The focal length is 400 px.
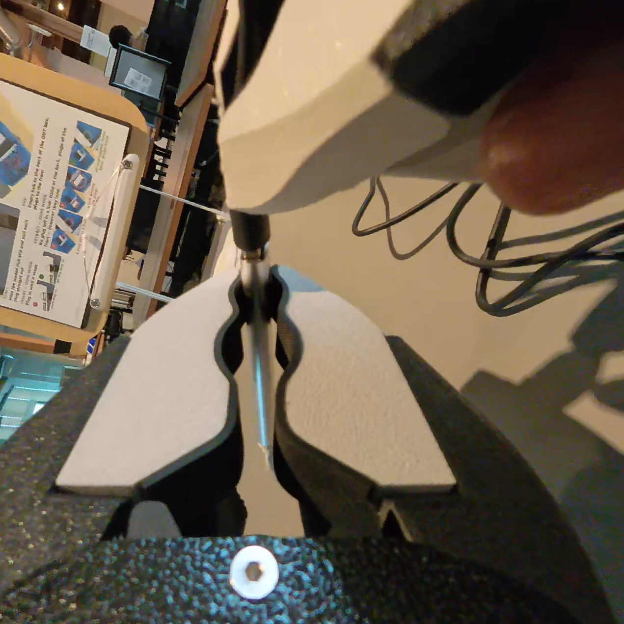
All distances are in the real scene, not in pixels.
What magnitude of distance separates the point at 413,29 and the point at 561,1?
0.44 inches

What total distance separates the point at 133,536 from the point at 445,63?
0.069 meters

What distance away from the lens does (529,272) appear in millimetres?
179

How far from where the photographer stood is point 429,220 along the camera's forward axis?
0.770 ft

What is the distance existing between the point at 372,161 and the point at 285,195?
1.8 centimetres

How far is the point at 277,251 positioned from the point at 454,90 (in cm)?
37.6

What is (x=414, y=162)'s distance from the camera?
68mm

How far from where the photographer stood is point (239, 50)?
0.072 m

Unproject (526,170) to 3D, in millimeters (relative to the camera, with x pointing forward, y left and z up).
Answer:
(54, -26, 18)

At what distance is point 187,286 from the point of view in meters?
3.183

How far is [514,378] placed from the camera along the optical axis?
17.6 cm

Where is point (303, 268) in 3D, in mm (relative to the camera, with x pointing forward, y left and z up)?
(354, 12, 40)

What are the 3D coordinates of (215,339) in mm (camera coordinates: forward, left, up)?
(90, 24, -6)

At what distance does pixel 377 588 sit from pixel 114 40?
321.3 centimetres

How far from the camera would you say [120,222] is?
1.600 ft

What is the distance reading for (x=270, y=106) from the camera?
0.057 m

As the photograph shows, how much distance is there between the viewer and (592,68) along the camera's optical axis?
0.148ft
